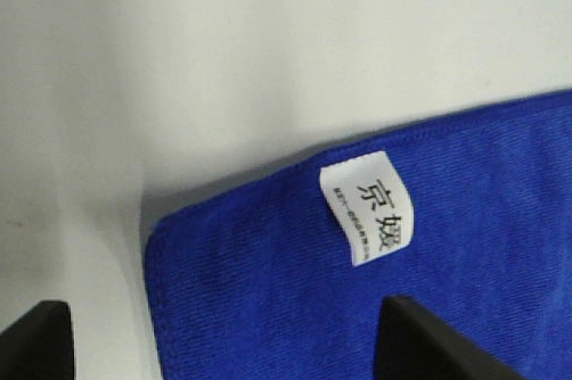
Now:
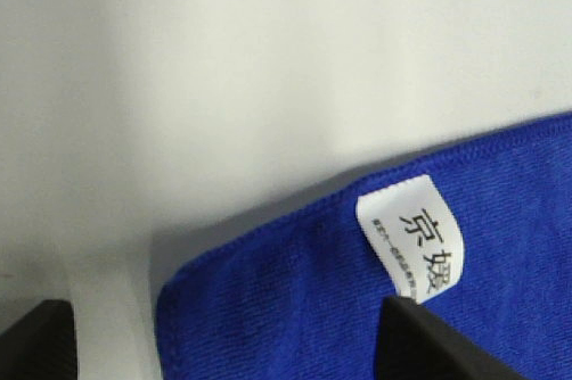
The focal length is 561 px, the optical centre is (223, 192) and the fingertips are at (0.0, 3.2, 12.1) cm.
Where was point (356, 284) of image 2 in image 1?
[320, 243]
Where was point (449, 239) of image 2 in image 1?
[400, 205]
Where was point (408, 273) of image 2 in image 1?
[361, 232]
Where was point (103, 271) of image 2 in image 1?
[99, 223]
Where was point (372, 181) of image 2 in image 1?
[331, 154]
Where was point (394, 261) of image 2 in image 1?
[350, 222]
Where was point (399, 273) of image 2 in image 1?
[354, 232]
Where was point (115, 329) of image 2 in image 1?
[110, 272]
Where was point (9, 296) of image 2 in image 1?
[21, 241]
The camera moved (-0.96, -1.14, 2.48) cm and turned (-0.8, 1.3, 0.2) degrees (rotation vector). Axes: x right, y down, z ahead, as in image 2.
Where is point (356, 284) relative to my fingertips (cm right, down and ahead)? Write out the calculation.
In image 1: (320, 243)
Lens distortion: small
Corrected for the turn = (320, 243) rotated by (0.8, -1.3, -0.2) degrees = (307, 235)
Shift in x = 307 - 356 = -49 px
Pixels from centre = 307 - 223 = 84 px
Depth = (focal length * move right - pixels from centre * move ahead) / shift = (561 * (-0.96) - 84 * 2.48) / (-49) = (-538.56 - 208.32) / (-49) = -746.88 / (-49) = 15.2 cm
Right of the camera = (x - centre x) * depth / focal length = (356 - 223) * 15.2 / 561 = 3.6 cm
Down from the camera = (y - centre y) * depth / focal length = (284 - 192) * 15.2 / 561 = 2.5 cm
Offset = (right, down, depth) - fingertips = (3.6, 2.5, 15.2) - (0.0, 3.2, 12.1) = (3.6, -0.7, 3.1) cm
Between the fingers? no
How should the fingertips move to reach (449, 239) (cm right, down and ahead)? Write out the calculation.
In image 1: (400, 205)
Lens distortion: small
Corrected for the turn = (400, 205) rotated by (0.8, -1.3, -0.2) degrees = (386, 197)
Shift in x = 386 - 449 = -63 px
Pixels from centre = 386 - 223 = 163 px
Depth = (focal length * move right - pixels from centre * move ahead) / shift = (561 * (-0.96) - 163 * 2.48) / (-63) = (-538.56 - 404.24) / (-63) = -942.8 / (-63) = 15.0 cm
Right of the camera = (x - centre x) * depth / focal length = (449 - 223) * 15.0 / 561 = 6.0 cm
Down from the camera = (y - centre y) * depth / focal length = (239 - 192) * 15.0 / 561 = 1.3 cm
Offset = (right, down, depth) - fingertips = (6.0, 1.3, 15.0) - (0.0, 3.2, 12.1) = (6.0, -1.9, 2.9) cm
Between the fingers? no
